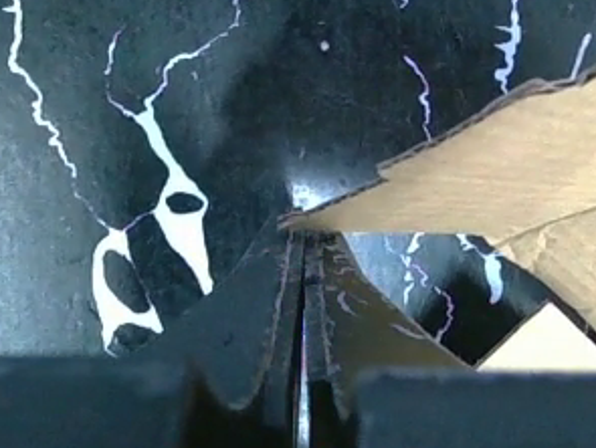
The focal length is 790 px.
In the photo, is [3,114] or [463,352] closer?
[463,352]

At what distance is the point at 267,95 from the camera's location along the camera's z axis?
16.2 centimetres

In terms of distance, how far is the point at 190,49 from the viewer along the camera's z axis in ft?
0.515

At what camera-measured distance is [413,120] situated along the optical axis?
0.554ft

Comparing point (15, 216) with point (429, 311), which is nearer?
point (429, 311)

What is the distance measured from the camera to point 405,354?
3.31 inches

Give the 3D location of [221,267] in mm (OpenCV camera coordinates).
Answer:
(-11, 6, 113)

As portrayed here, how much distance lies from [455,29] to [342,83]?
0.028m

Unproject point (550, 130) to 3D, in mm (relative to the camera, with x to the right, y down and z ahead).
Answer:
(32, -12, 98)

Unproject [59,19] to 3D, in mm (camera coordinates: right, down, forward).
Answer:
(-47, -40, 151)

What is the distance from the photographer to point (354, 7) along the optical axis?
16.2 centimetres

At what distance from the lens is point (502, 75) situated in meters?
0.171

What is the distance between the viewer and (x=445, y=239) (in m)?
0.174

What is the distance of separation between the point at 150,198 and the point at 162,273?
0.051 ft

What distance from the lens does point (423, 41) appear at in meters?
0.166

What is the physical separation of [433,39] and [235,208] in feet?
0.183

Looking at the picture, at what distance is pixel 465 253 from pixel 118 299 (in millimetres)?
75

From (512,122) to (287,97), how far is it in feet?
0.246

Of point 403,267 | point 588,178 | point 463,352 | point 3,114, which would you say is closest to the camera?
point 463,352

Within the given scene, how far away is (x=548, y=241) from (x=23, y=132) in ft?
0.355

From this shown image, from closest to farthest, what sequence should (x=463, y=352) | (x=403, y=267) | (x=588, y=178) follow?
(x=463, y=352), (x=588, y=178), (x=403, y=267)

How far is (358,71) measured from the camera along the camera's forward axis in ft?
0.540

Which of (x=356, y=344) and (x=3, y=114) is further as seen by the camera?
(x=3, y=114)
